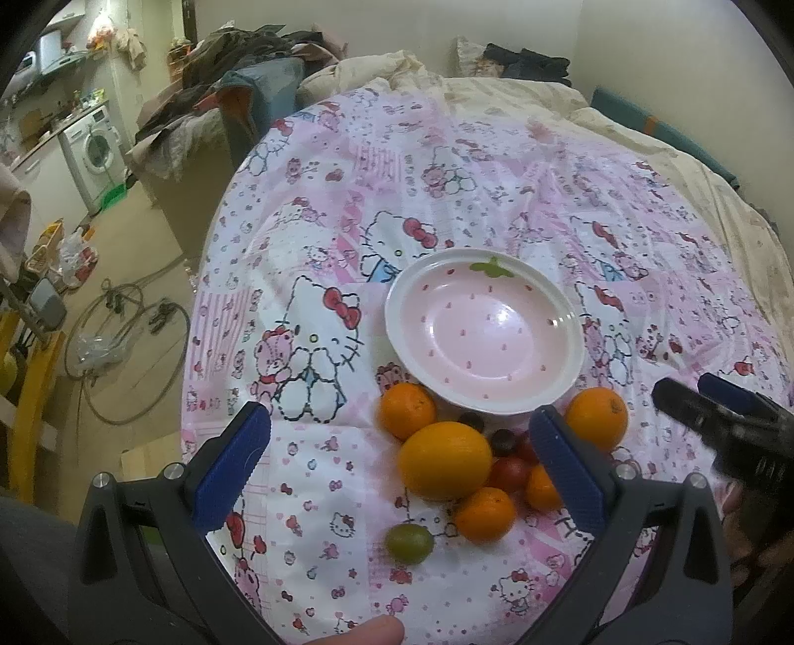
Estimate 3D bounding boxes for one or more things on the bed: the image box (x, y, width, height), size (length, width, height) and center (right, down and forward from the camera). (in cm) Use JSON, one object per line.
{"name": "green lime", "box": [385, 523, 49, 42], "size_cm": [3.0, 2.7, 1.6], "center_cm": [0.8, 14.5, 16.2]}
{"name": "yellow orange fruit", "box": [454, 487, 63, 57], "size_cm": [4.0, 3.8, 2.2], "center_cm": [6.0, 13.2, 17.2]}
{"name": "yellow orange fruit", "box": [397, 422, 95, 79], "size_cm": [6.0, 4.9, 3.4], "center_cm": [3.1, 9.4, 18.9]}

